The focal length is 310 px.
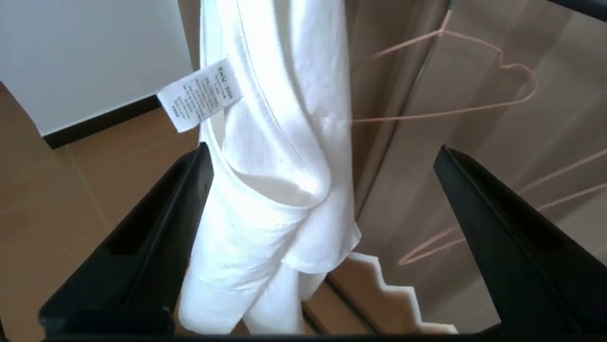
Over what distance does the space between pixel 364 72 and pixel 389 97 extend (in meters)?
0.11

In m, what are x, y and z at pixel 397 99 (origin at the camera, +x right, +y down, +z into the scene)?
(0.242, -0.182, 0.768)

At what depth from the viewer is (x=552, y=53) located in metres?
0.50

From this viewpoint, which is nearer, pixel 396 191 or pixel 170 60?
pixel 396 191

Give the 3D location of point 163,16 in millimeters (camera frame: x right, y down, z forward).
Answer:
(-692, -779, 1527)

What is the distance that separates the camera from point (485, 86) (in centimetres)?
63.2

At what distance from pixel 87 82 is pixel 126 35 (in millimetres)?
297

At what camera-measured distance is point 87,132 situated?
164.2 cm

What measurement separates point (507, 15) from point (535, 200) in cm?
38.7

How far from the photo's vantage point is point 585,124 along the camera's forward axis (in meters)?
0.53

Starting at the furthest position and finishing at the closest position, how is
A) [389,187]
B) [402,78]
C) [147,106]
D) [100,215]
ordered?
1. [147,106]
2. [100,215]
3. [389,187]
4. [402,78]

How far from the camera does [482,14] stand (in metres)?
0.56

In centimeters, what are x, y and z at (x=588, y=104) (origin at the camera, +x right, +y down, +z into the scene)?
(49.2, -11.5, 52.0)

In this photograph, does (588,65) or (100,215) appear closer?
(588,65)

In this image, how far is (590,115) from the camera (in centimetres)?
52.4

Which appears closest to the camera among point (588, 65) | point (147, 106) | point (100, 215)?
point (588, 65)

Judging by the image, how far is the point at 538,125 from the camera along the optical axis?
589mm

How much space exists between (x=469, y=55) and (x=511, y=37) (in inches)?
3.04

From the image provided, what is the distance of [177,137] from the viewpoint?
1768mm

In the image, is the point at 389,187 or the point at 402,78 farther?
the point at 389,187

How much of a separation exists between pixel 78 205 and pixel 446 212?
1.57 meters

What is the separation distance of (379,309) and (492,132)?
88.4 cm

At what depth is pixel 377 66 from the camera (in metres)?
0.83
